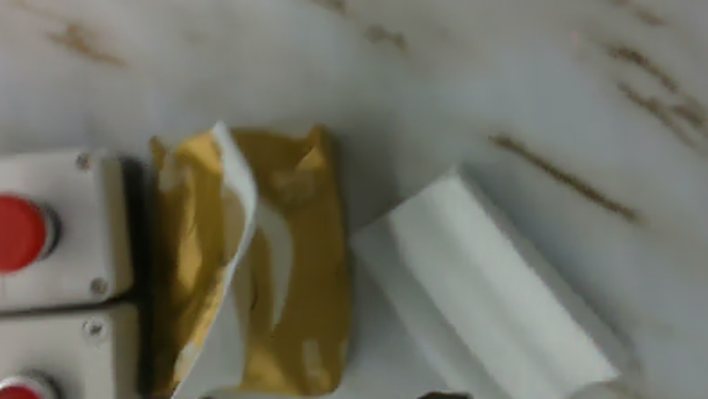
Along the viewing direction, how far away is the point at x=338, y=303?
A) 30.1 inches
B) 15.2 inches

B

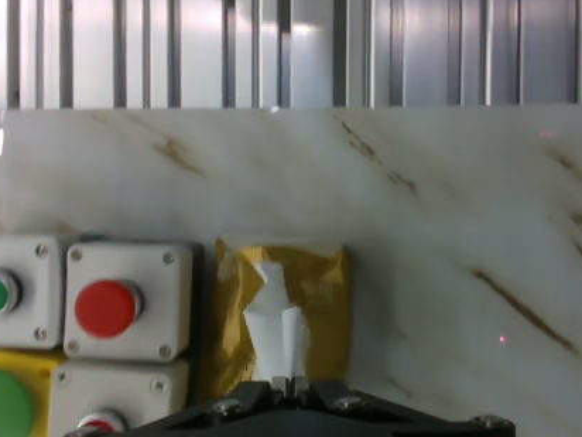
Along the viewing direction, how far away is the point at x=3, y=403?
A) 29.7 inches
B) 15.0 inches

B

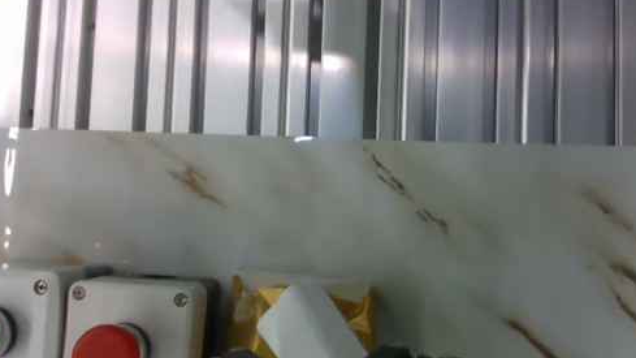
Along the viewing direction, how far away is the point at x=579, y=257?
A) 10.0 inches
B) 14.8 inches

B

